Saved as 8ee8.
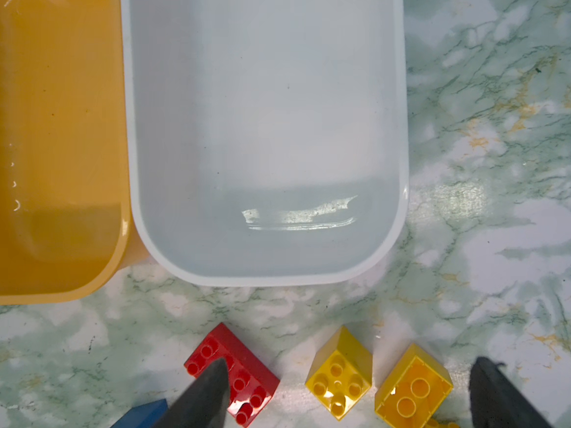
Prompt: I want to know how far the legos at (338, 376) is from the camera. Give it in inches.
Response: 8.5

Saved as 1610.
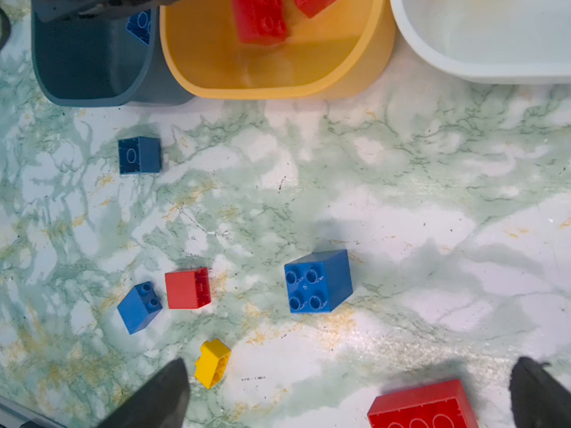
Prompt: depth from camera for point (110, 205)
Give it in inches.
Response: 16.1

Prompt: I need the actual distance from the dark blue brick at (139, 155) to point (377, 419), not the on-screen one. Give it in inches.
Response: 11.4

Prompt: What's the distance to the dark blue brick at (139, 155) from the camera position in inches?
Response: 13.3

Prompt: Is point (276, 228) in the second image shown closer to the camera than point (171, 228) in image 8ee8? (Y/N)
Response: N

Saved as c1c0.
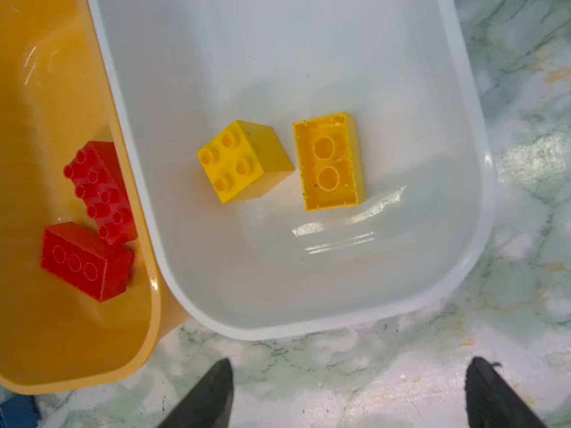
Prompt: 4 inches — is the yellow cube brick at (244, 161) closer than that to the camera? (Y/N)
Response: N

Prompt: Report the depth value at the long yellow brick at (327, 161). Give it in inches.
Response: 7.1

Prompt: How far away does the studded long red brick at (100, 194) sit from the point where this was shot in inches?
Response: 10.1

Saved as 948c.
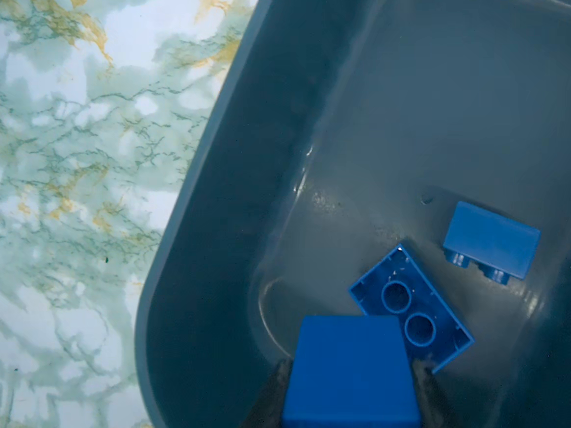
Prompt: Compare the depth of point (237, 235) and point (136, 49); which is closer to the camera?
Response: point (237, 235)

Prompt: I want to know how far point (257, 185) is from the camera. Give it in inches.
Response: 6.5

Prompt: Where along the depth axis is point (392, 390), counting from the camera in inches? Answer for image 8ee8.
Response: 9.0

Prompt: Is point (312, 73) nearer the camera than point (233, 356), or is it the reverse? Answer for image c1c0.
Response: point (312, 73)

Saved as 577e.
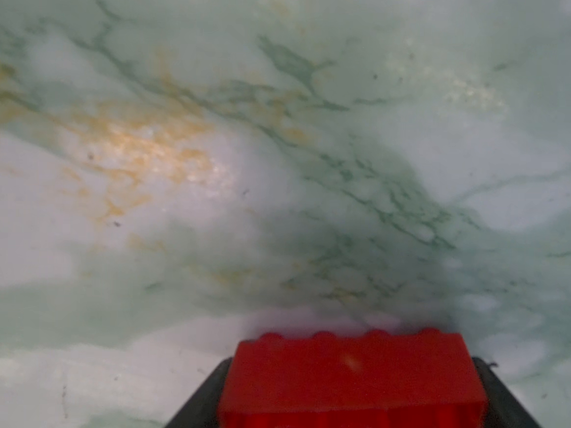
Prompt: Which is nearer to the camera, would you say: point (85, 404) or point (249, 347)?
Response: point (249, 347)

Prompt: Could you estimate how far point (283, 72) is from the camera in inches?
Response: 2.8

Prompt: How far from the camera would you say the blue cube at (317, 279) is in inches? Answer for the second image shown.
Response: 8.6

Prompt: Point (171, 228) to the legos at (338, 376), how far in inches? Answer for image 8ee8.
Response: 5.4

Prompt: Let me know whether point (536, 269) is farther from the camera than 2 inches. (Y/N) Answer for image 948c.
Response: Y

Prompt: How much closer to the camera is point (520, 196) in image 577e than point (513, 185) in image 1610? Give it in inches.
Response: 4.2

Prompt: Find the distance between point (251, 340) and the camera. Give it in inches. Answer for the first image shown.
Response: 10.8

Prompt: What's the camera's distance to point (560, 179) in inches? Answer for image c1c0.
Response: 5.8

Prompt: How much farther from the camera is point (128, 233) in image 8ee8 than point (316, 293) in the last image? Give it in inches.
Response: 4.7

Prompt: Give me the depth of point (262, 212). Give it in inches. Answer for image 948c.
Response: 7.0

